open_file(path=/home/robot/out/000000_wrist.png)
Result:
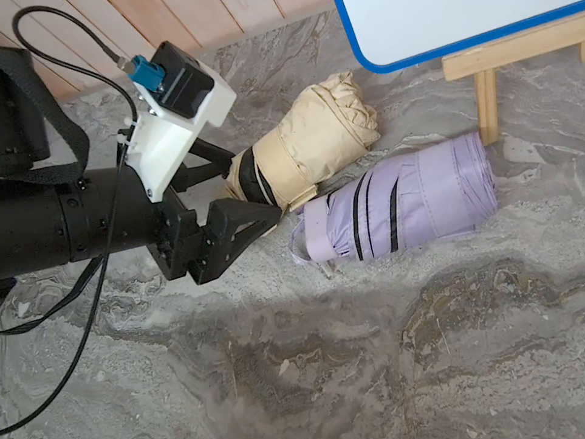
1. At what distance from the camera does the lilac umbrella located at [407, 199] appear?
roughly 29.7 cm
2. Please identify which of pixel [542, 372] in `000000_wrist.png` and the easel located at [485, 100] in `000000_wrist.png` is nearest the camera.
pixel [542, 372] in `000000_wrist.png`
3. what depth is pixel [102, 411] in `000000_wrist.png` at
roughly 44.4 cm
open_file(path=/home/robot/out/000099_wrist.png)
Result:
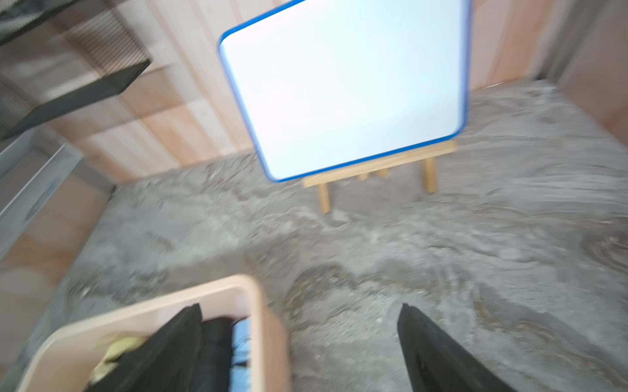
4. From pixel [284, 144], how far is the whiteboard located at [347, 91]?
roughly 11.8 cm
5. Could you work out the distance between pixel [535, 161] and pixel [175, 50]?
roughly 68.7 cm
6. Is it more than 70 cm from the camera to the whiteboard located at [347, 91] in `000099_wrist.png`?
nope
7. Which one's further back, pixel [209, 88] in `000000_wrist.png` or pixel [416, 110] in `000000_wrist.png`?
pixel [416, 110] in `000000_wrist.png`
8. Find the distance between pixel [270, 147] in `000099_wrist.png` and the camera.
roughly 35.7 cm
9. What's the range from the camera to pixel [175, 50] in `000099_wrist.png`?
roughly 45.5 cm
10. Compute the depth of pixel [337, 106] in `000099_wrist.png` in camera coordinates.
roughly 31.2 cm
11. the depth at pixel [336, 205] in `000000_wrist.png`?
roughly 34.2 cm
